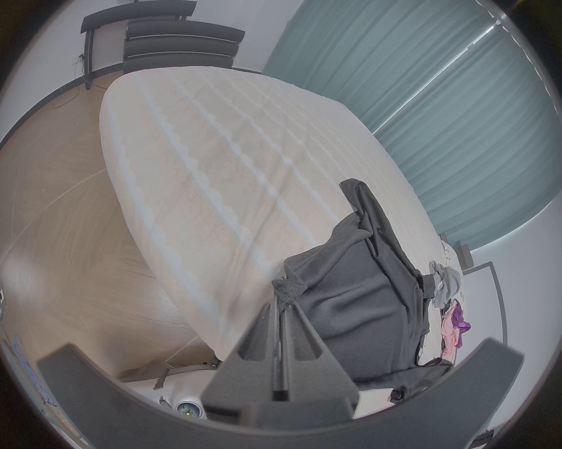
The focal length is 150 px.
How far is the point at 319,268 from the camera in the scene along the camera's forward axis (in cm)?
17.1

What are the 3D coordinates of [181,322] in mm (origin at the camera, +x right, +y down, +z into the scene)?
(-326, 322, 388)

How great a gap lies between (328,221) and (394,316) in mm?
246

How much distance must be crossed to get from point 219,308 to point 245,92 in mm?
463

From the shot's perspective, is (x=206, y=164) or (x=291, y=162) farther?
(x=291, y=162)

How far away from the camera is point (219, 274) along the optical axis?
140 mm

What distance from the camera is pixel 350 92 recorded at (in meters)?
1.125

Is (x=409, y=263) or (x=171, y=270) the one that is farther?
(x=409, y=263)

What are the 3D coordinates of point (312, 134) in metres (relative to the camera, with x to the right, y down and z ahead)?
(0.085, -0.239, 0.362)

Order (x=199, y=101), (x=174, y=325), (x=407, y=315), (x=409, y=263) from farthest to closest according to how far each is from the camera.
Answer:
(x=174, y=325)
(x=409, y=263)
(x=407, y=315)
(x=199, y=101)

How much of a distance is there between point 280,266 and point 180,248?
0.111 meters

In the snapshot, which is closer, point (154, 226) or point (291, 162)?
point (154, 226)

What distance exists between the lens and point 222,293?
0.135 metres

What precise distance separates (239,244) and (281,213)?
73mm

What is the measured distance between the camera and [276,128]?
29.1 centimetres

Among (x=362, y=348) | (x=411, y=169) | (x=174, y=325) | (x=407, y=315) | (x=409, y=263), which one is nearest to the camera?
(x=362, y=348)

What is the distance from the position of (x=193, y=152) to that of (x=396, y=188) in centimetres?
79.0

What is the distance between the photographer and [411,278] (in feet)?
1.040

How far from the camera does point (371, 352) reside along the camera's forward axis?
16.7 cm

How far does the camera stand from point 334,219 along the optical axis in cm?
25.4

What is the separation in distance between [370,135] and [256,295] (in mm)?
1259

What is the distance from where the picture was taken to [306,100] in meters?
0.508

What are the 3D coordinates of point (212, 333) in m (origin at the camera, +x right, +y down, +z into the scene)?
(-0.068, 0.109, 0.124)
